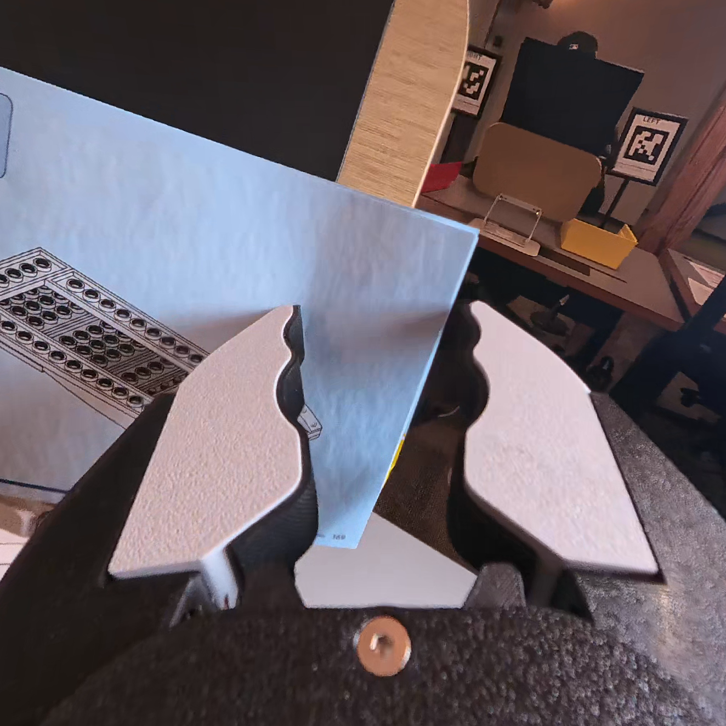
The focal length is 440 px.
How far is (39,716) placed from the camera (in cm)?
5.2

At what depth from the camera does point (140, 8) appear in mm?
123

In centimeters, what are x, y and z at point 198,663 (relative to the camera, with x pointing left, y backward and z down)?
(1.8, -5.1, 3.2)

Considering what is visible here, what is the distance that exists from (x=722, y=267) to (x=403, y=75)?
5080 mm

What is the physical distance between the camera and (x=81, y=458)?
0.144m

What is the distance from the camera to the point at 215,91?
12.7 cm

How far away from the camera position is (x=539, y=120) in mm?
1139

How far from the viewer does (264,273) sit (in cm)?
12.8

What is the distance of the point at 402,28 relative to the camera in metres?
0.118

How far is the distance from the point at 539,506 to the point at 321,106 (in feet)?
0.393

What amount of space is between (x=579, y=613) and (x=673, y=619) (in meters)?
0.011

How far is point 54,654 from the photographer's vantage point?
56 millimetres

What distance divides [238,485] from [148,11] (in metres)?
0.136

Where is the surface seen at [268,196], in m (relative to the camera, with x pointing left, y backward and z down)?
(0.026, -0.123, -0.047)

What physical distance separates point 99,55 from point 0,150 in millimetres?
39

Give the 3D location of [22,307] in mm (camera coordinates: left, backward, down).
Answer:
(98, -132, -17)

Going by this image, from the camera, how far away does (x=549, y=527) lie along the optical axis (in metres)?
0.066

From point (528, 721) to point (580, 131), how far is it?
1.361 m
